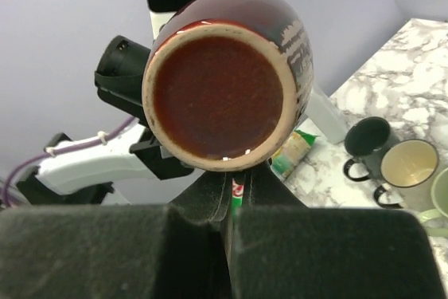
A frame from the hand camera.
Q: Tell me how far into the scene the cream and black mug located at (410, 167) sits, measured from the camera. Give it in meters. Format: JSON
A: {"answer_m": 0.534}
